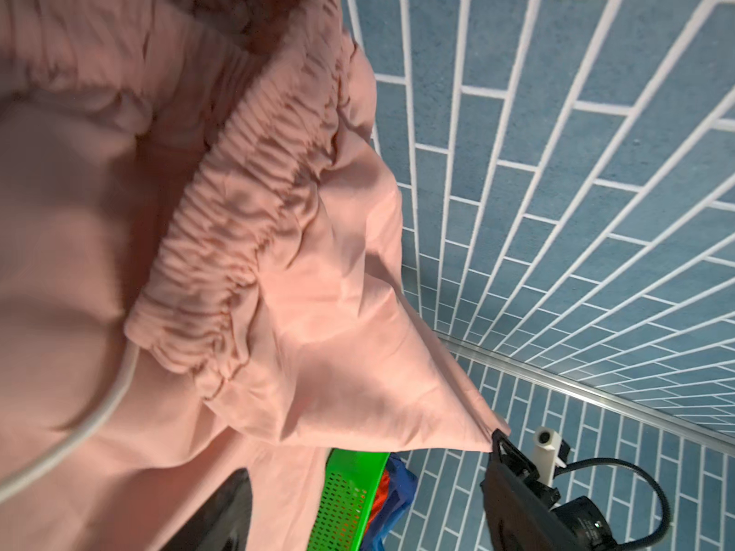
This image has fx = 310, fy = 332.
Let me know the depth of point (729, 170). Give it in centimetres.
21.9 cm.

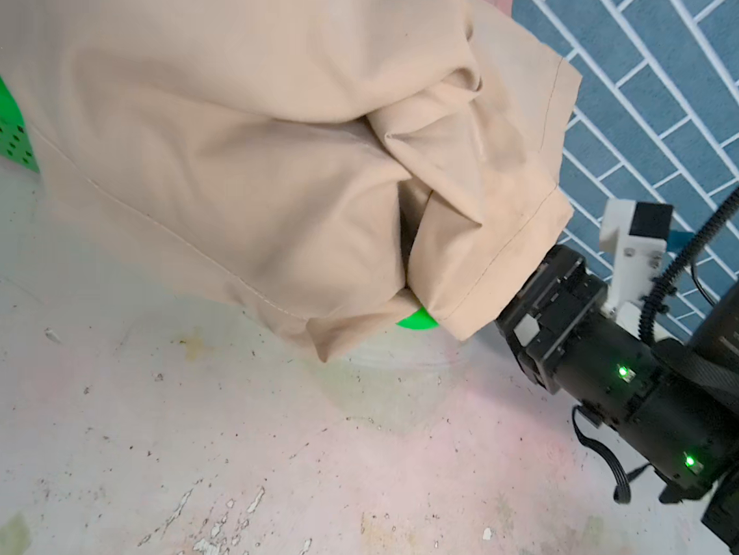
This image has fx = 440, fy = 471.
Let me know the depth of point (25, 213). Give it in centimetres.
29.3 cm.

